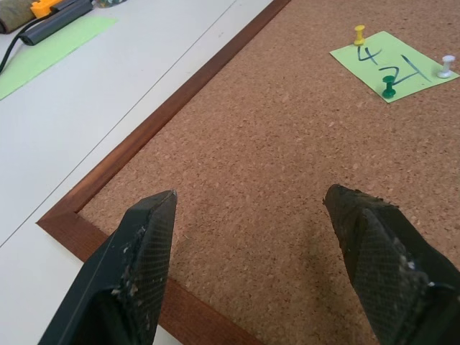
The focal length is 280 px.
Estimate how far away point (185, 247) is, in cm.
14.5
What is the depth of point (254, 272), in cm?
13.0
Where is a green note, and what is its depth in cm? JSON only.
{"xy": [392, 63], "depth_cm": 20.1}
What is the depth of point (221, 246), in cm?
14.1
